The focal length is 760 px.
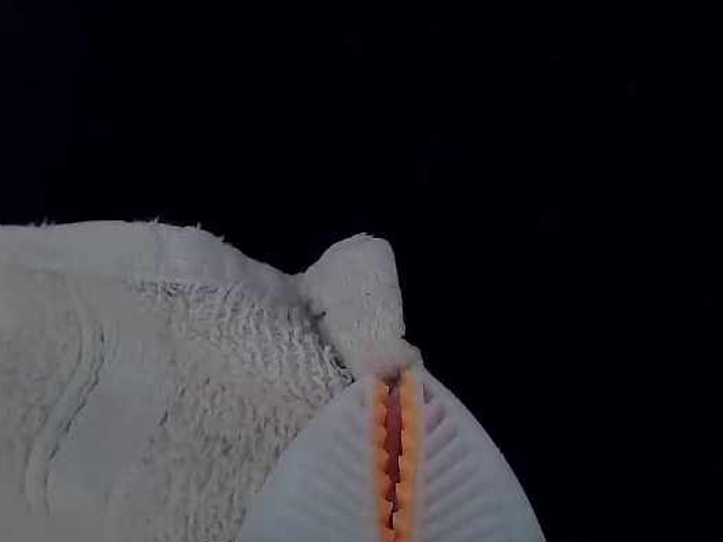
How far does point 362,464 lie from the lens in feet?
0.35

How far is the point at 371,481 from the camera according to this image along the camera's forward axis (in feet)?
0.34

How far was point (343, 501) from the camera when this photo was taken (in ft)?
0.34

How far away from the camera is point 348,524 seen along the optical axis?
3.91 inches

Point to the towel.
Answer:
(141, 390)

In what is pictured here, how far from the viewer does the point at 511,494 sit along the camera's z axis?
101 mm
